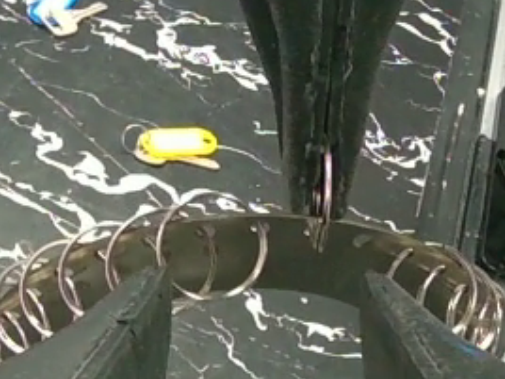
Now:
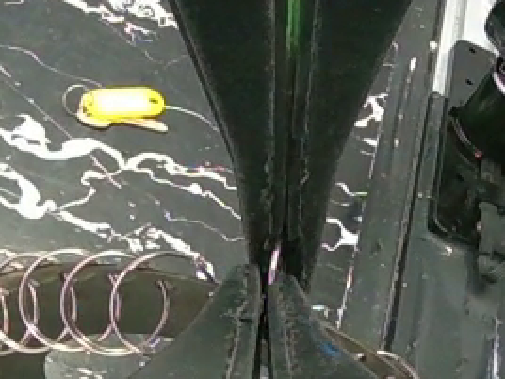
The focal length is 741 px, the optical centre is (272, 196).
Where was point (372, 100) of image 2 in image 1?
[419, 140]
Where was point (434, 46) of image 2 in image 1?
[482, 92]
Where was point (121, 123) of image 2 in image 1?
[175, 161]
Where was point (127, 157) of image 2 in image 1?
[180, 192]
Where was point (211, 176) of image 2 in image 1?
[261, 211]
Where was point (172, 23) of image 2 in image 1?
[226, 69]
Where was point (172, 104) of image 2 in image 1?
[224, 144]
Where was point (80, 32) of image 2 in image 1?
[139, 77]
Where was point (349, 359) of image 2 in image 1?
on the gripper
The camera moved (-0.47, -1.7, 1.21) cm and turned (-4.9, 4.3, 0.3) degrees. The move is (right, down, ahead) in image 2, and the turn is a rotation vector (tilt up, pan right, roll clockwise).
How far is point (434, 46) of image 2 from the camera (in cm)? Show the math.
In image 1: (482, 92)
Lens distortion: small
Without the rotation = (482, 92) rotated by (4.9, -4.3, -0.3) degrees = (425, 28)
Shift in y = 28 − 46 = -18 px
Pixels from centre = 28 − 196 = -168 px
Depth = (focal length × move down − pixels from centre × move ahead) / shift = (741 × (-1.7) − (-168) × 1.21) / (-18) = (-1259.7 − (-203.28)) / (-18) = -1056.42 / (-18) = 58.7 cm
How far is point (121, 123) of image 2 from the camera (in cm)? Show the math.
In image 1: (175, 161)
Lens distortion: small
Without the rotation = (175, 161) rotated by (4.9, -4.3, -0.3) degrees = (116, 97)
Shift in y = 97 − 123 = -26 px
Pixels from centre = 97 − 196 = -99 px
Depth = (focal length × move down − pixels from centre × move ahead) / shift = (741 × (-1.7) − (-99) × 1.21) / (-26) = (-1259.7 − (-119.79)) / (-26) = -1139.91 / (-26) = 43.8 cm
